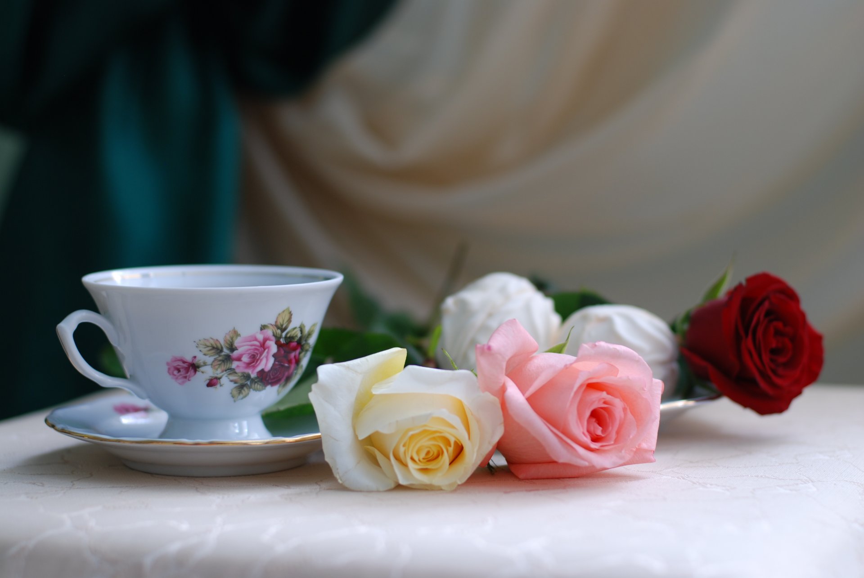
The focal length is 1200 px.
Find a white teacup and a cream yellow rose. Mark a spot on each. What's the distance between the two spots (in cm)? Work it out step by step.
White teacup: at (207, 340), depth ≈ 47.0 cm
Cream yellow rose: at (402, 423), depth ≈ 43.4 cm
Gap across the image ≈ 8.2 cm
Depth gap = 47.0 - 43.4 = 3.6 cm
Straight-line distance = √(gap across the image² + depth gap²) = √(8.2² + 3.6²) = 9.0 cm
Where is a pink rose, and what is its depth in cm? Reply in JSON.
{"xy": [569, 404], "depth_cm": 43.6}
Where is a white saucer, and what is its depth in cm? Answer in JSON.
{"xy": [182, 455], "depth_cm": 45.7}
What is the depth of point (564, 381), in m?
0.442
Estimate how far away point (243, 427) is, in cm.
49.4
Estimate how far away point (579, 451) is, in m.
0.434
